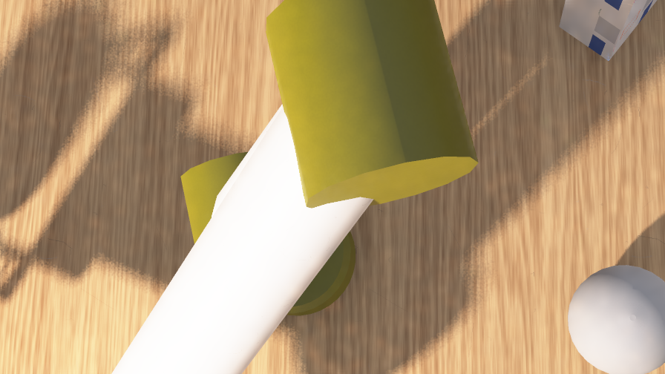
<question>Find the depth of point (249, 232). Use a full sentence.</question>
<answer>The estimated depth of point (249, 232) from the camera is 355mm.</answer>
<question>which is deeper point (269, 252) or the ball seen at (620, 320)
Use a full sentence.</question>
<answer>Checking point (269, 252) against the ball seen at (620, 320), the farther from the camera turns out to be the ball seen at (620, 320).</answer>
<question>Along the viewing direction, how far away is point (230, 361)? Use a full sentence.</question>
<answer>The camera's distance to point (230, 361) comes out to 391mm.</answer>
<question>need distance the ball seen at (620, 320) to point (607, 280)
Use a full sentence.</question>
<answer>The ball seen at (620, 320) and point (607, 280) sit about 26mm from each other.</answer>
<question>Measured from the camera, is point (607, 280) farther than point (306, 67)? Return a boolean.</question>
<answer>true</answer>
